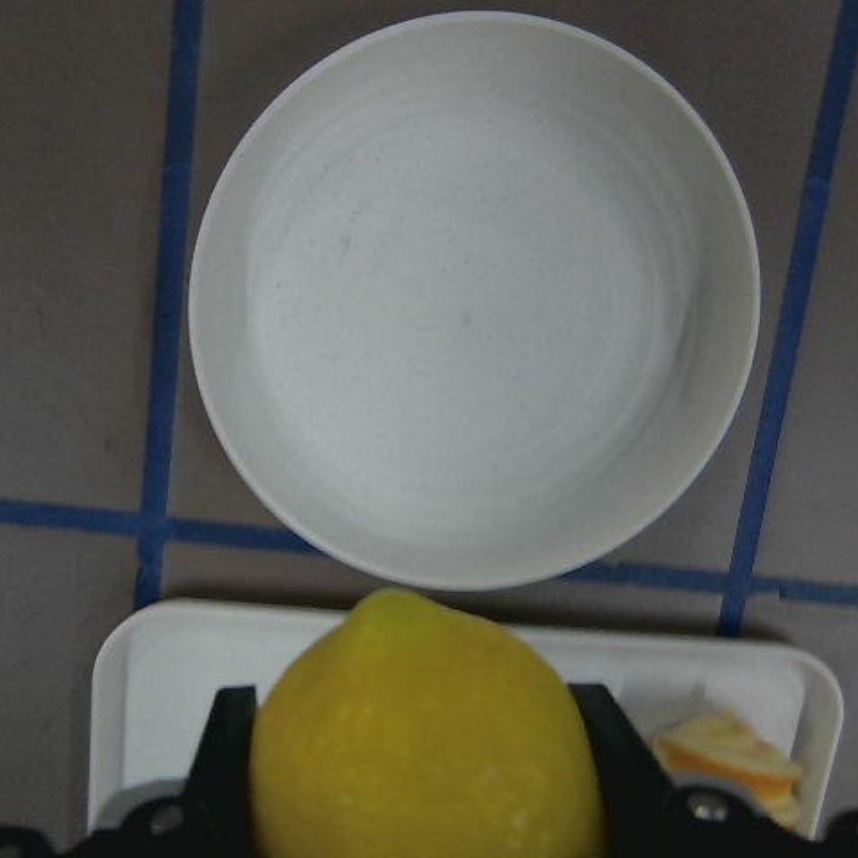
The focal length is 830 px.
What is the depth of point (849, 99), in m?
0.302
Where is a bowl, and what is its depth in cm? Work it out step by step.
Location: (474, 269)
Endpoints: (190, 301), (758, 301)
Size in the image = 758 - 190 = 568 px
True size ≈ 19.6 cm
Depth = focal length * true size / size in the image = 830 * 19.6 / 568 = 28.6 cm
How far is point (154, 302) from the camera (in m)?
0.306
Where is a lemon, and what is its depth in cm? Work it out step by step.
Location: (419, 733)
Endpoints: (256, 723), (581, 723)
Size in the image = 581 - 256 = 325 px
True size ≈ 5.2 cm
Depth = focal length * true size / size in the image = 830 * 5.2 / 325 = 13.3 cm
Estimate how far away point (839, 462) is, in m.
0.330
